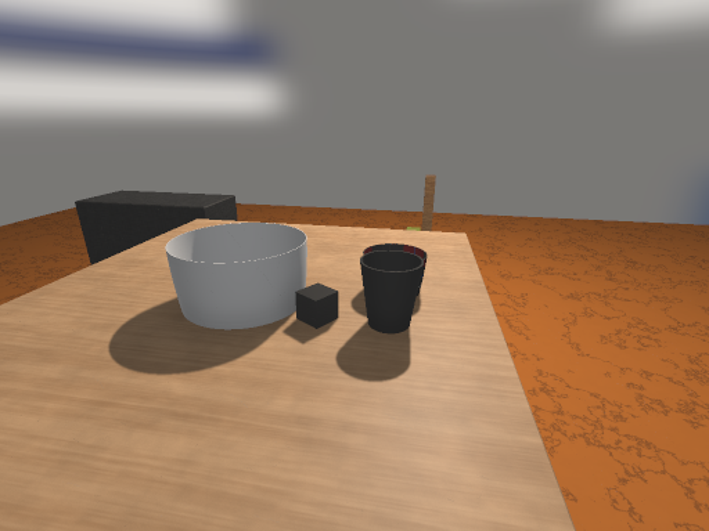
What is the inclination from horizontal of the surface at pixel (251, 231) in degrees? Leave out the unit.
89
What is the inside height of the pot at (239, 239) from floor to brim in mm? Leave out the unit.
99
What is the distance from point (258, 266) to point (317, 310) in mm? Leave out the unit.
105
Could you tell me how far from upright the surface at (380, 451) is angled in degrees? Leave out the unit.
90
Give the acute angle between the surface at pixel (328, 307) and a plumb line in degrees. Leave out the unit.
0
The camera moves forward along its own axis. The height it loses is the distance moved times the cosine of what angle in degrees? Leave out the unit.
69
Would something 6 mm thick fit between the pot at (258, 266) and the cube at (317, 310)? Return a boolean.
True
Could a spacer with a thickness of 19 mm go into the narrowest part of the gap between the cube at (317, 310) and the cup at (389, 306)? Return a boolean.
True
